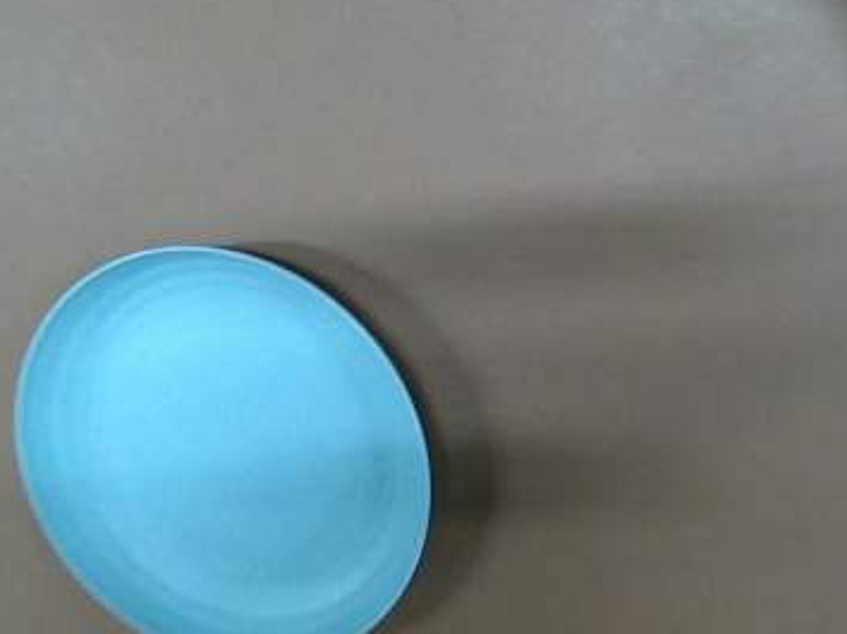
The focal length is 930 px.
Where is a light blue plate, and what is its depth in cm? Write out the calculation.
Pixel: (218, 434)
Opposite edges: (64, 297), (383, 616)
Apparent span = √((383 - 64)² + (616 - 297)²) = 451 px
Real span ≈ 20.1 cm
Distance from the camera = focal length × real span / apparent span = 930 × 20.1 / 451 = 41.4 cm
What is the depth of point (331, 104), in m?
0.375
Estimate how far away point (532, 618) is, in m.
0.429
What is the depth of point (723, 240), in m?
0.360
